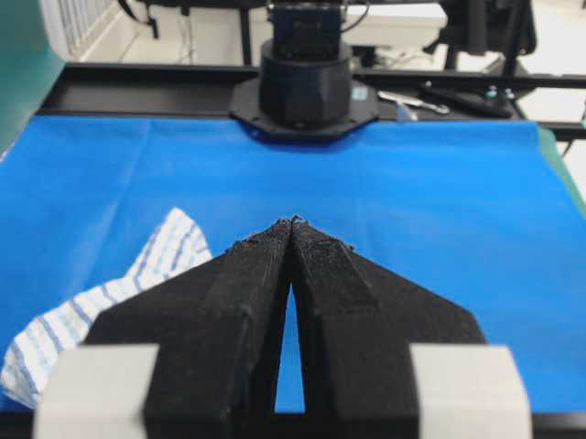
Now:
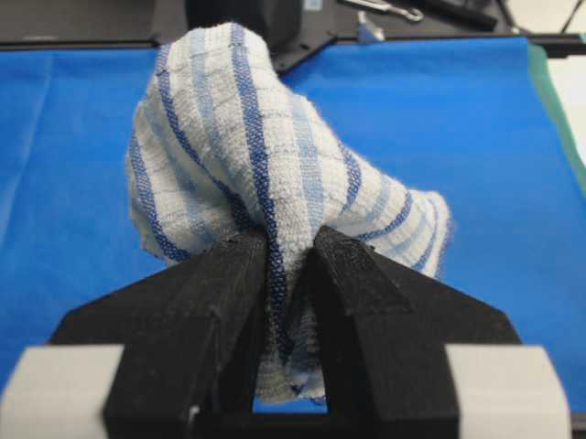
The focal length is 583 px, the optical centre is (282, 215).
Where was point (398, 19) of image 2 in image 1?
[429, 112]
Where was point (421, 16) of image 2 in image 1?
[448, 110]
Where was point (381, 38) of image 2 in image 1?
[415, 119]
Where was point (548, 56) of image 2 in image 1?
[556, 138]
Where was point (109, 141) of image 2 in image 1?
[193, 177]
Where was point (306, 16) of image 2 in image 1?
[353, 102]
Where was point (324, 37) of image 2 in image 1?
[368, 116]
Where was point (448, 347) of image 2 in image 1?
on the gripper
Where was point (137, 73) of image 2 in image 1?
[217, 136]
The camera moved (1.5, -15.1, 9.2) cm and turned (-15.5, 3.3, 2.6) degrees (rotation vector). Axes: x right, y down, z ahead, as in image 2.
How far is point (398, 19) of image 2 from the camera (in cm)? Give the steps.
Same point in image 1: (429, 112)
Lens distortion: small
Without the rotation = (429, 112) rotated by (15.5, -3.3, -2.6) degrees = (396, -67)
Disparity in y = -67 - 19 = -86 px
Pixels from centre = -67 - 215 = -282 px
Depth = (focal length * move down - pixels from centre * move ahead) / disparity = (583 * (-15.1) - (-282) * 9.2) / (-86) = (-8803.3 - (-2594.4)) / (-86) = -6208.9 / (-86) = 72.2 cm
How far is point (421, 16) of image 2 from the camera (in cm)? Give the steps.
Same point in image 1: (448, 110)
Lens distortion: small
Without the rotation = (448, 110) rotated by (15.5, -3.3, -2.6) degrees = (417, -70)
Disparity in y = -70 - 16 = -86 px
Pixels from centre = -70 - 215 = -285 px
Depth = (focal length * move down - pixels from centre * move ahead) / disparity = (583 * (-15.1) - (-285) * 9.2) / (-86) = (-8803.3 - (-2622)) / (-86) = -6181.3 / (-86) = 71.9 cm
